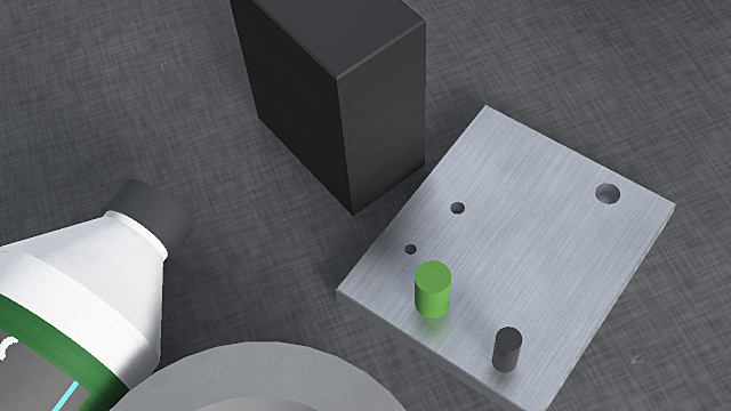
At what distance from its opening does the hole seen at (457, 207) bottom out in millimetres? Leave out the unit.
7
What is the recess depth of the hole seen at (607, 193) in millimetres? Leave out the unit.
7
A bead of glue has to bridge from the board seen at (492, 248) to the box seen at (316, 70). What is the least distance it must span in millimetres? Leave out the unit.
7
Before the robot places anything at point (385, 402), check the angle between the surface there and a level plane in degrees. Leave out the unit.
0
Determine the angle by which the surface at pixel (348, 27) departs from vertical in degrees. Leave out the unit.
90
